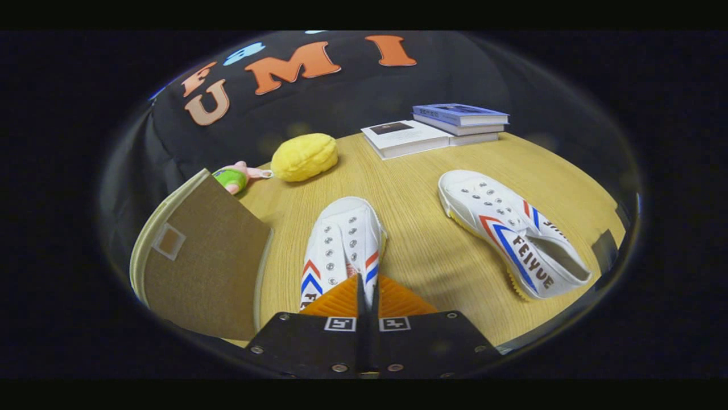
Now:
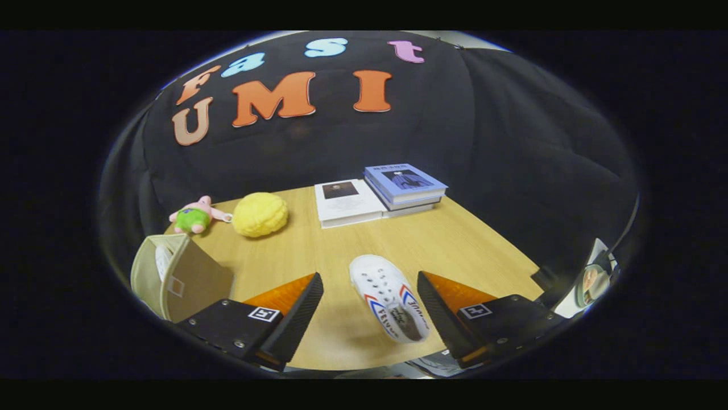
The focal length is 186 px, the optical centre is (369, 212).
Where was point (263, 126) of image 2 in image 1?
[289, 88]
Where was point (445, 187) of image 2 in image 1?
[506, 114]
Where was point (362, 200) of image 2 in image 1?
[421, 131]
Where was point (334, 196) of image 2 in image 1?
[387, 132]
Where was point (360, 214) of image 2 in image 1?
[425, 140]
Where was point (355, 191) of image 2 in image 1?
[408, 126]
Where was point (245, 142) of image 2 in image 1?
[274, 105]
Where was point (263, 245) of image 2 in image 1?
[311, 188]
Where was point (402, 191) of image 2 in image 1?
[467, 114]
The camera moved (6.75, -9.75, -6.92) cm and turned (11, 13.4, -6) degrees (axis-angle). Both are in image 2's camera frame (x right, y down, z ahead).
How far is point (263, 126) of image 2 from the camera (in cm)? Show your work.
In image 1: (289, 88)
Lens distortion: too large to triangulate
Estimated depth: about 63.6 cm
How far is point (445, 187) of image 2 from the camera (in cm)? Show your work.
In image 1: (506, 114)
Lens distortion: too large to triangulate
Estimated depth: about 49.8 cm
